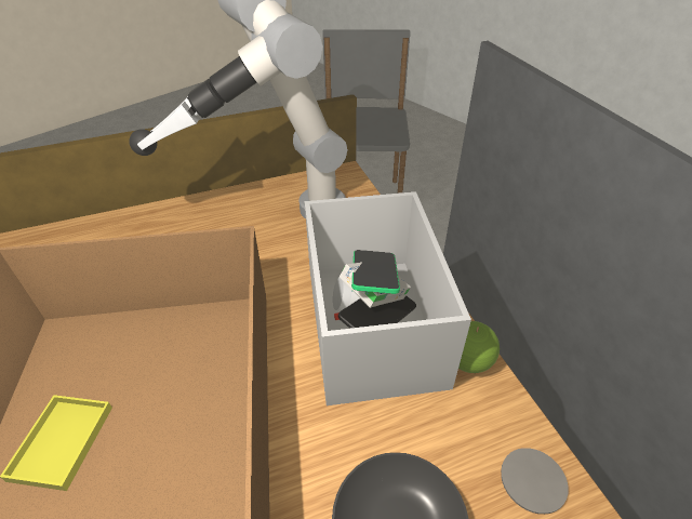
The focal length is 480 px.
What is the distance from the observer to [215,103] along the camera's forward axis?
2.433ft

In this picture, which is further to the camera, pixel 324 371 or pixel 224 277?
pixel 224 277

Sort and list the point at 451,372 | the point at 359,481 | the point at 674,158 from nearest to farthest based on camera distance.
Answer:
the point at 359,481 < the point at 451,372 < the point at 674,158

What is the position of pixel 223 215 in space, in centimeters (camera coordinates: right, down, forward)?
(-27.9, -9.9, 108.5)

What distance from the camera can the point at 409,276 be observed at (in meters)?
0.935

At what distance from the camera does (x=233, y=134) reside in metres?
1.116

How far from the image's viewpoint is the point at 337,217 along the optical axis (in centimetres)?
86.0

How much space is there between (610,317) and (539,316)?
0.780 feet

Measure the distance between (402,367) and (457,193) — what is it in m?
0.887

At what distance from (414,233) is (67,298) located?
2.036 feet

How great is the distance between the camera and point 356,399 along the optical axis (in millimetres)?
732

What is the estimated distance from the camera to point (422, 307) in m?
0.859

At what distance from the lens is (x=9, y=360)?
745 mm

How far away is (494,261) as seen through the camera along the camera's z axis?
135.9cm

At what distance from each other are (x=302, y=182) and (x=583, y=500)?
0.862 meters

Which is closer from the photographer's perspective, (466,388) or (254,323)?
(254,323)

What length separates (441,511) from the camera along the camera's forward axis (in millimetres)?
610

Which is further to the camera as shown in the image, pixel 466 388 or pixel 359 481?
pixel 466 388

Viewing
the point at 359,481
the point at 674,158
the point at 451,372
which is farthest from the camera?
the point at 674,158

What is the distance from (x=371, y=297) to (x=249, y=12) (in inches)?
18.32

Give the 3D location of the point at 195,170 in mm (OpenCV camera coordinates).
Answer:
(-360, -213, 1139)

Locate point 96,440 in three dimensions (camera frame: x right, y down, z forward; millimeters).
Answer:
(-360, 262, 691)

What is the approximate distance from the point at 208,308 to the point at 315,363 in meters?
0.234
